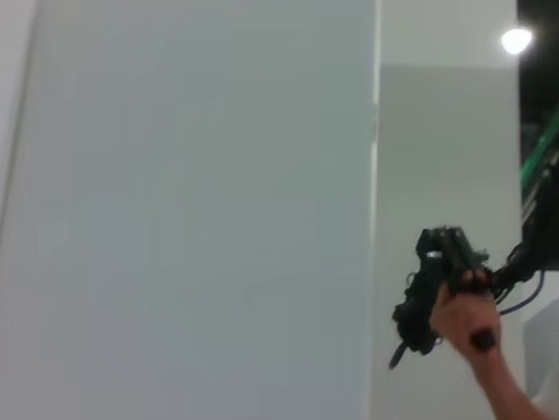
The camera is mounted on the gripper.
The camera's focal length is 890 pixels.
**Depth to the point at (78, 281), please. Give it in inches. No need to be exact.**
roughly 35 in

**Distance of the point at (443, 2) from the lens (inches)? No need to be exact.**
roughly 81 in

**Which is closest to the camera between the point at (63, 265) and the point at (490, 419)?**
the point at (63, 265)

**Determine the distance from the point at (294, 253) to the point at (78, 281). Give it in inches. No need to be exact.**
roughly 8 in

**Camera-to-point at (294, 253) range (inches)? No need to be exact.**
roughly 35 in

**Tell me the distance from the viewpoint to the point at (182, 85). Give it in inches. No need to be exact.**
roughly 37 in

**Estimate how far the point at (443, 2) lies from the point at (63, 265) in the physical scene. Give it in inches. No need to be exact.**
roughly 56 in

